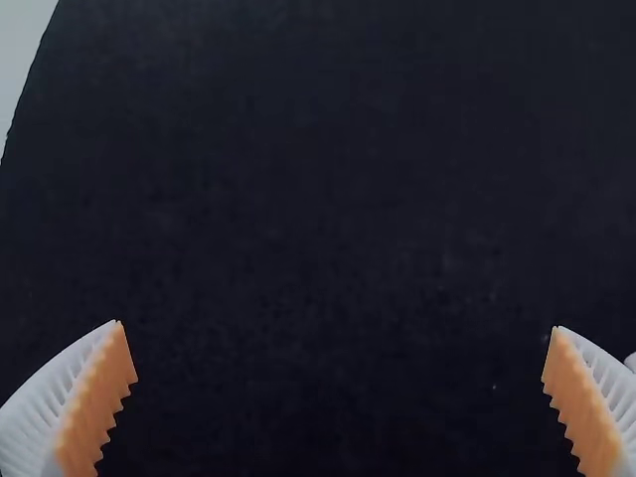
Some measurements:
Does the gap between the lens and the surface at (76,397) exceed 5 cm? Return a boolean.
true
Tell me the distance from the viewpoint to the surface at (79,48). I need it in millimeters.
roughly 375 mm
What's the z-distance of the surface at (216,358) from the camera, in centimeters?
roughly 22.8 cm
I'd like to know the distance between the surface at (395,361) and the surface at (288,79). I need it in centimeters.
roughly 19.8 cm
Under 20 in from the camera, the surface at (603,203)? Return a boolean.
true
